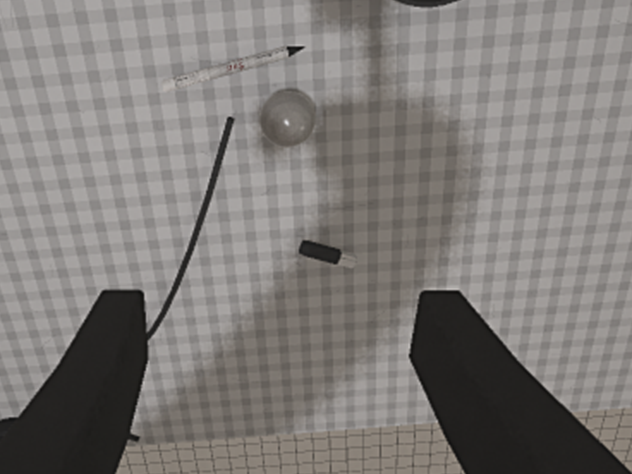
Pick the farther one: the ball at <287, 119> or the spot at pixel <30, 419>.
It would be the ball at <287, 119>.

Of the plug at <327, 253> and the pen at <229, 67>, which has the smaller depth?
The pen is closest.

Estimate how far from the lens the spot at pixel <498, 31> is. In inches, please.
Close to 14.7 inches.

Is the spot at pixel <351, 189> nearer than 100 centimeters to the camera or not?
yes

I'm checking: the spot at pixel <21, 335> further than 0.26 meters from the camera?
yes

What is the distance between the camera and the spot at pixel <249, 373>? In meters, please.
Somewhere near 0.511 meters.

